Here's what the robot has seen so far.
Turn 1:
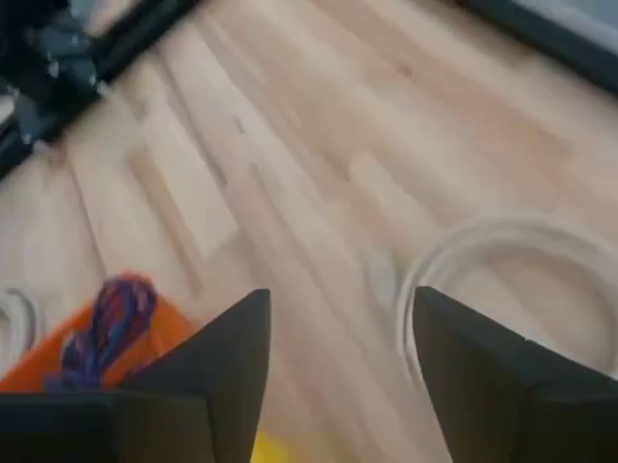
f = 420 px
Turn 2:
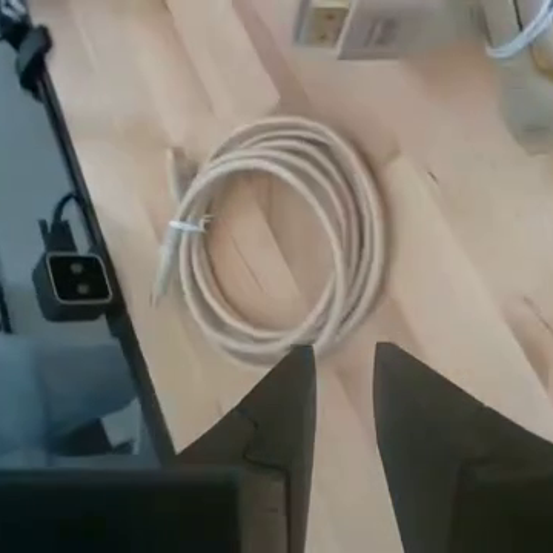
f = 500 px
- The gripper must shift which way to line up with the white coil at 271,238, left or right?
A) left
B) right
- A
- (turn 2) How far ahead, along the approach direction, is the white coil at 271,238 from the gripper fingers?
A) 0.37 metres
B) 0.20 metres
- B
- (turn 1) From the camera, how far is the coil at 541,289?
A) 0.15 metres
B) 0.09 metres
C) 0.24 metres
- C
